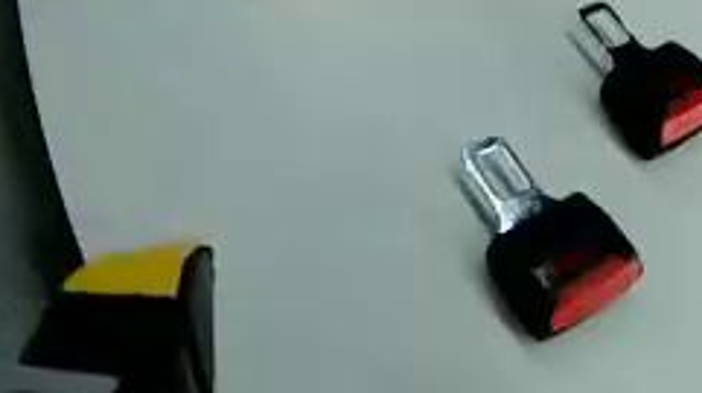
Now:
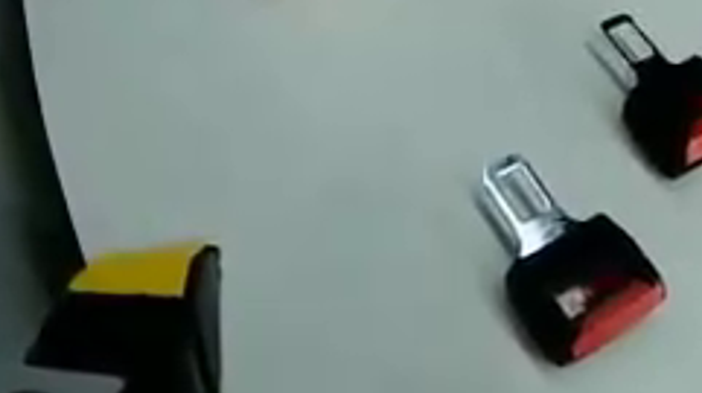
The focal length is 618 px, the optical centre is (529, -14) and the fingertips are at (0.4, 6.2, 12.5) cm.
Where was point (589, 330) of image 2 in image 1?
[566, 304]
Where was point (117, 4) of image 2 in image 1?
out of view
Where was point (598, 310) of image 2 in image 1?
[574, 283]
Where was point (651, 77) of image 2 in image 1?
[626, 61]
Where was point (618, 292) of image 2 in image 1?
[595, 267]
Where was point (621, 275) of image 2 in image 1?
[598, 250]
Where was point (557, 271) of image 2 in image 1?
[535, 247]
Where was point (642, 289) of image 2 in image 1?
[618, 265]
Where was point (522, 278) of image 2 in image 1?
[502, 254]
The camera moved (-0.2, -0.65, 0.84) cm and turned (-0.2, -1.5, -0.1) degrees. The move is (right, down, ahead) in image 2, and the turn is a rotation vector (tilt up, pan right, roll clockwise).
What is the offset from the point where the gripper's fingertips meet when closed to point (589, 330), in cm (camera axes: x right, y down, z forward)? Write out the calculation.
Same point in image 1: (566, 304)
Lens distortion: too large to triangulate
Estimated depth ~ 19.3 cm
Right of the camera ~ 2.1 cm
Down from the camera ~ 12.1 cm
Offset = (right, down, depth) - fingertips = (2.1, 12.1, 19.3) - (0.4, 6.2, 12.5) = (1.7, 5.9, 6.8) cm
Would closing now pinch that exact spot? no
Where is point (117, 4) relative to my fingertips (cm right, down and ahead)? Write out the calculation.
Same point in image 1: out of view, so can't triangulate
Estimated depth ~ 27.2 cm
Right of the camera ~ -21.6 cm
Down from the camera ~ 0.9 cm
Offset = (right, down, depth) - fingertips = (-21.6, 0.9, 27.2) - (0.4, 6.2, 12.5) = (-22.0, -5.3, 14.7) cm
Would closing now pinch that exact spot? no
